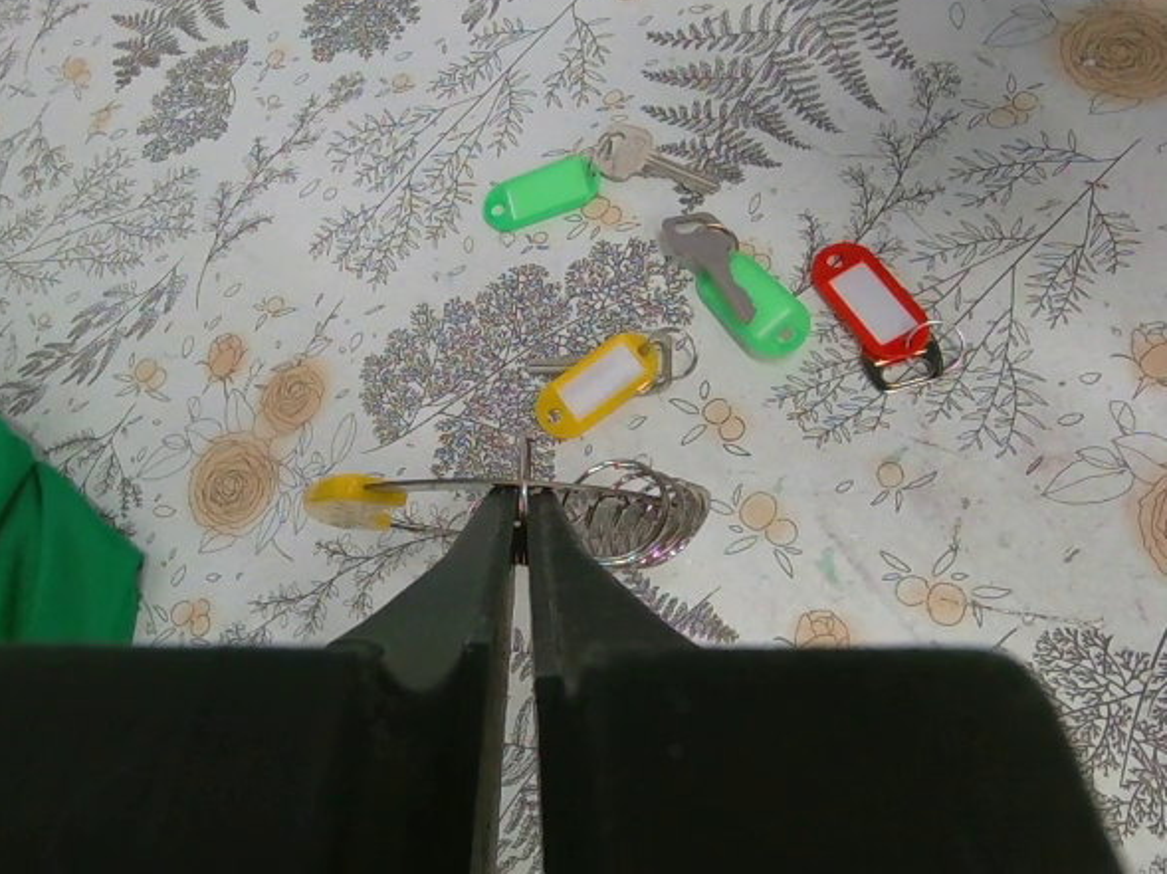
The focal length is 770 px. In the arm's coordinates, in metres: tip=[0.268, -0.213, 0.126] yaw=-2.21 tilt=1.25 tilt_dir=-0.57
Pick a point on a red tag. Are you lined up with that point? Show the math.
Red tag: pixel (870, 296)
Where the gripper would land if lowered vertically: (597, 586)
Offset right in the image ≈ 0.097 m
Offset up in the image ≈ 0.092 m
Image right, in the arm's axes = (cos(yaw), sin(yaw)) = (cos(-2.21), sin(-2.21)) = (-0.597, -0.803)
Image up, in the arm's axes = (-sin(yaw), cos(yaw)) = (0.803, -0.597)
Move = offset right × image right + offset up × image up = 0.097 × (-0.597, -0.803) + 0.092 × (0.803, -0.597) = (0.016, -0.133) m
Target = tip + move = (0.268, -0.213) + (0.016, -0.133) = (0.284, -0.346) m
Distance to move = √(0.016² + (-0.133)²) = 0.134 m
Lined up (within 0.02 m)? 0.134 ≥ 0.02, so no
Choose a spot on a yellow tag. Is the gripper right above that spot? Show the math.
Yellow tag: pixel (597, 383)
Where the gripper would land if lowered vertically: (597, 586)
Offset right in the image ≈ 0.003 m
Offset up in the image ≈ 0.070 m
Image right, in the arm's axes = (cos(yaw), sin(yaw)) = (cos(-2.21), sin(-2.21)) = (-0.597, -0.803)
Image up, in the arm's axes = (-sin(yaw), cos(yaw)) = (0.803, -0.597)
Move = offset right × image right + offset up × image up = 0.003 × (-0.597, -0.803) + 0.070 × (0.803, -0.597) = (0.054, -0.044) m
Target = tip + move = (0.268, -0.213) + (0.054, -0.044) = (0.322, -0.257) m
Distance to move = √(0.054² + (-0.044)²) = 0.070 m
Lined up (within 0.02 m)? 0.070 ≥ 0.02, so no
